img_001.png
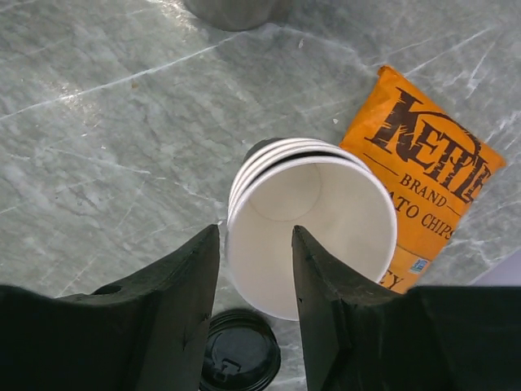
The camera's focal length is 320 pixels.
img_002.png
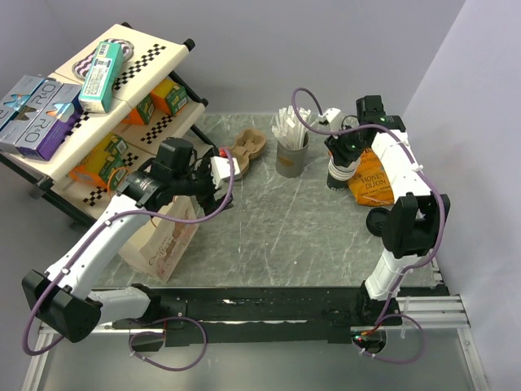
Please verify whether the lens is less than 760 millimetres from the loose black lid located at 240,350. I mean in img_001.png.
yes
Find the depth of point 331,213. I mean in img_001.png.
I'd say 227 millimetres.
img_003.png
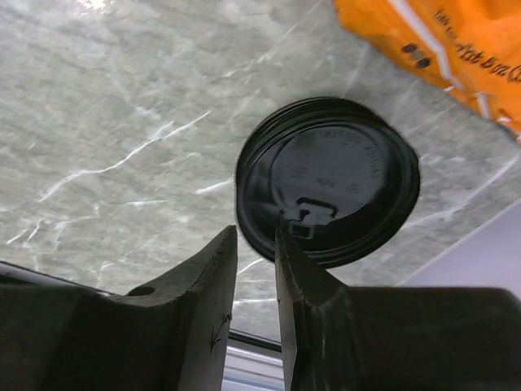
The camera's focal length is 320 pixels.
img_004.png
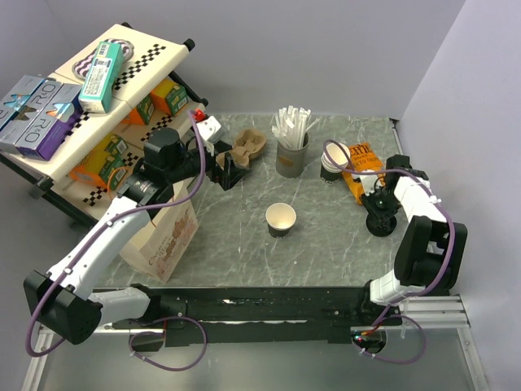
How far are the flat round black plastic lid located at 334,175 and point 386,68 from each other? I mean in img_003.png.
The distance is about 60 millimetres.
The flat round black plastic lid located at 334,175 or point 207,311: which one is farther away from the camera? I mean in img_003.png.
The flat round black plastic lid located at 334,175, by depth.
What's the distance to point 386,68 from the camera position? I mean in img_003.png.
About 160 millimetres from the camera.
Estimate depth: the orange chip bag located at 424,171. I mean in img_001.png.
288 millimetres, roughly.
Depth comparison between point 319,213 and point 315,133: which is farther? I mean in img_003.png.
Point 319,213 sits farther back.
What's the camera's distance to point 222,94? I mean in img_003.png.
Around 167 millimetres.
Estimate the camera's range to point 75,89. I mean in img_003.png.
About 163 millimetres.
